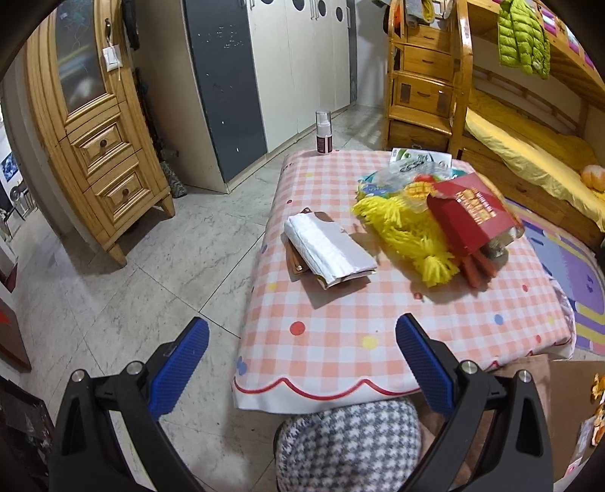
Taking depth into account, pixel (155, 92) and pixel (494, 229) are 1.39 meters apart.
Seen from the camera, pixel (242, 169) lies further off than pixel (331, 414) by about 1.00 meters.
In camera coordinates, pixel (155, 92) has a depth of 0.79 meters.
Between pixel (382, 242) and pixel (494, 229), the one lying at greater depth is pixel (382, 242).
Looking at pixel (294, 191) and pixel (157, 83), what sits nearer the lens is pixel (294, 191).
